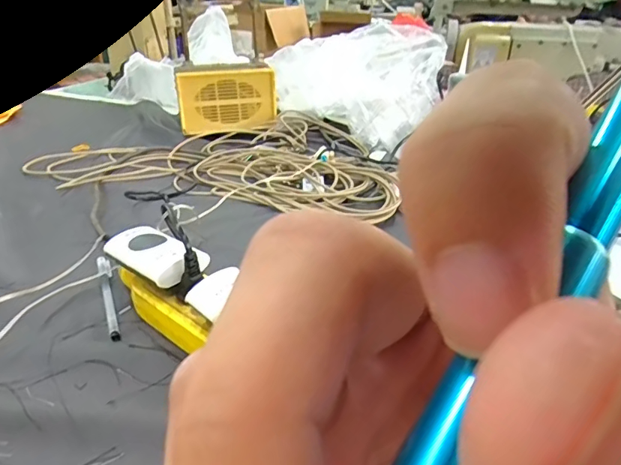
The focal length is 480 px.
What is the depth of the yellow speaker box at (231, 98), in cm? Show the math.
Edge pixels: (177, 98), (276, 98)
Physical size ~ 18.7 cm
Apparent size = 276 - 177 = 99 px
Depth = focal length * physical size / apparent size = 480 * 18.7 / 99 = 90.7 cm
